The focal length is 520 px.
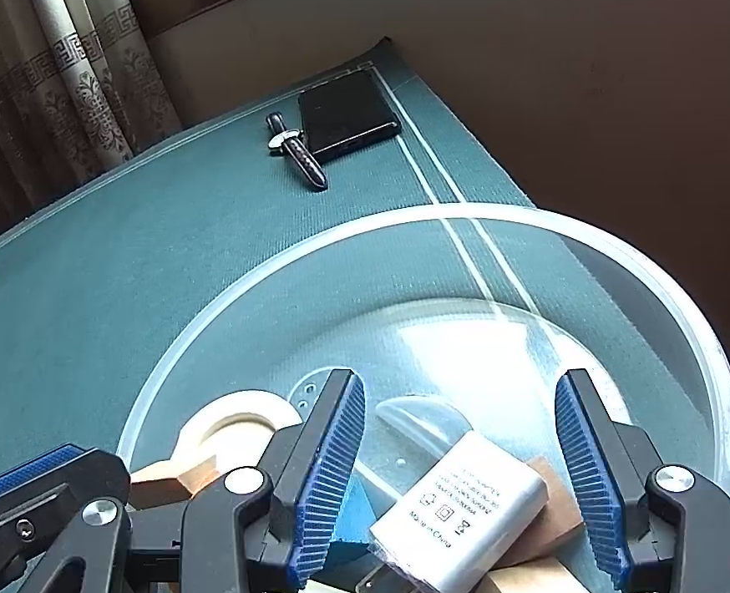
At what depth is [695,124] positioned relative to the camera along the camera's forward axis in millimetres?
413

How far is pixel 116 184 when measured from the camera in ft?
1.79

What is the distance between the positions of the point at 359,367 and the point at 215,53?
644mm

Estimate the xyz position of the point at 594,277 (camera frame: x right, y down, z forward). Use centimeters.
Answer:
(9.6, -0.7, 20.2)

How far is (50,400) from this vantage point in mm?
297

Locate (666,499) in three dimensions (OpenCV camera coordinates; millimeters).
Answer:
(47, 35, 69)

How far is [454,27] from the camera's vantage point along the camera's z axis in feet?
1.60

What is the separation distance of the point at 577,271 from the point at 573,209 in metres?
0.39

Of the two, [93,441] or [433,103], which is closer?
[93,441]

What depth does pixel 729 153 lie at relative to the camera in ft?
1.34

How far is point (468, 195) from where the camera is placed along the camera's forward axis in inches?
11.48

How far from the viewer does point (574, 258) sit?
204 mm

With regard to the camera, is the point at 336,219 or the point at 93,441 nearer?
the point at 93,441

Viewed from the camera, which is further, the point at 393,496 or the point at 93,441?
the point at 93,441

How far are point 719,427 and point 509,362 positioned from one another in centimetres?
9.4

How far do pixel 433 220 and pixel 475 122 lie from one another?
14.62 inches

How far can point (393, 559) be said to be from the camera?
0.12 metres

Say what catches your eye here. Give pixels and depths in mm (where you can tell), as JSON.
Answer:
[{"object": "wristwatch", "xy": [298, 154], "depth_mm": 375}, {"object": "clear plastic bowl", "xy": [703, 371]}, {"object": "black phone", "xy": [348, 112], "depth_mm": 423}, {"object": "white charger plug", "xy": [461, 521], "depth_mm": 125}]
